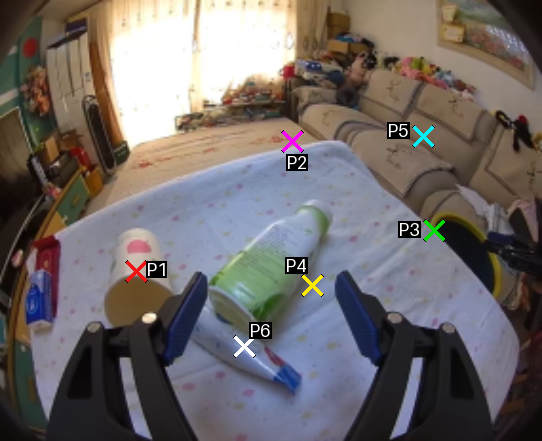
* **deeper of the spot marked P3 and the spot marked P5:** spot marked P5
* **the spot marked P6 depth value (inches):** 5.0
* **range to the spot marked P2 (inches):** 66.4
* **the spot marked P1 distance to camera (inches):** 4.8
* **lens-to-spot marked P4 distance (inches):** 7.6
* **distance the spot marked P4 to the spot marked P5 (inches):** 65.4
